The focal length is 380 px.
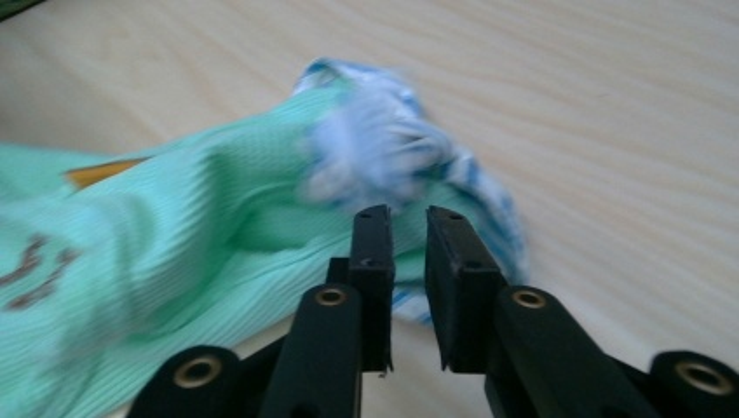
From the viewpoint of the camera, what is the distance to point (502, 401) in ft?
0.204

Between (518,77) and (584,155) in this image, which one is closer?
(584,155)

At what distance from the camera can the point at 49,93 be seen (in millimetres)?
222

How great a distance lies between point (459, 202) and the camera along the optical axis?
14.5cm

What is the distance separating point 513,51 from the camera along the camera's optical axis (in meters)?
0.210

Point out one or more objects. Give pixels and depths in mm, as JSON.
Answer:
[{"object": "cloth", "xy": [175, 235], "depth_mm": 107}]

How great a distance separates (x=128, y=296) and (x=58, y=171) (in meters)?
0.124

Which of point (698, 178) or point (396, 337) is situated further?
point (698, 178)

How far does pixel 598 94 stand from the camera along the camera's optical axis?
190 millimetres

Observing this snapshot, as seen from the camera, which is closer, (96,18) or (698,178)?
(698,178)

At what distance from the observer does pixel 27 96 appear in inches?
8.75

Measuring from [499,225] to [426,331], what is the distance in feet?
0.155

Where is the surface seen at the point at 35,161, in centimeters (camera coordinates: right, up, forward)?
(-16.4, 2.3, 18.5)

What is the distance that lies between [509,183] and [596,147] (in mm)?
47

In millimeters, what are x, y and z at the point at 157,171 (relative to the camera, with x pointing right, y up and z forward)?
(-68, 12, 122)

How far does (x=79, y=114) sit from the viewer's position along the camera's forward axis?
8.31 inches

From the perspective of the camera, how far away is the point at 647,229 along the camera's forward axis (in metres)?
0.152

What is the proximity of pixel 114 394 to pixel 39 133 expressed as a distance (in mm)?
179
